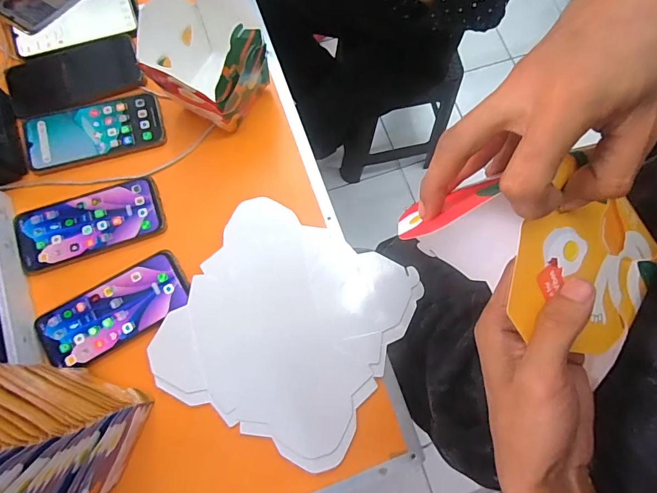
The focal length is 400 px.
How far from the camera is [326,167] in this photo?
1.486 m

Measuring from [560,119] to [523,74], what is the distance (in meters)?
0.030

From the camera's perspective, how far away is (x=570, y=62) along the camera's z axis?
15.7cm

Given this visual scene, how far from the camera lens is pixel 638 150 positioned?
16.8 centimetres

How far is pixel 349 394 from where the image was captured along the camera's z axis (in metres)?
0.466

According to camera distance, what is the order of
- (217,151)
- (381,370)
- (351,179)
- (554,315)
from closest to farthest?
1. (554,315)
2. (381,370)
3. (217,151)
4. (351,179)

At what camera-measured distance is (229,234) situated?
504mm

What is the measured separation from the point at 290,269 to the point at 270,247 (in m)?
0.037

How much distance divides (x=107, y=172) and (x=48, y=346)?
22.0 centimetres

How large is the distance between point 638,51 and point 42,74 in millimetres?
676

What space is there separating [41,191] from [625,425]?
64.2 cm

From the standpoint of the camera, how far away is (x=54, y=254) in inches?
19.75

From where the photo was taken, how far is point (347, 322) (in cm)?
48.9

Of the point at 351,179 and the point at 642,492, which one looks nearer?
the point at 642,492

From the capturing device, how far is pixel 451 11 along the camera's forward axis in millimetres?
680

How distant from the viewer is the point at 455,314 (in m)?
0.409

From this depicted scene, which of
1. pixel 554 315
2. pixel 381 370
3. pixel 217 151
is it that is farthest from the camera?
pixel 217 151

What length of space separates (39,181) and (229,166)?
0.242 m

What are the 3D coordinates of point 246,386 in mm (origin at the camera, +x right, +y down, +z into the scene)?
(-95, 163, 470)

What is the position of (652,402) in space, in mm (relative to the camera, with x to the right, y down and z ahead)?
(178, 86, 211)

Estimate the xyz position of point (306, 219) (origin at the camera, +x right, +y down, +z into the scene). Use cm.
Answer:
(-2.8, -3.5, 51.3)

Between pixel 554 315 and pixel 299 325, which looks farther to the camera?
pixel 299 325

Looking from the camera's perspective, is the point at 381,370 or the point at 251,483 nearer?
the point at 381,370
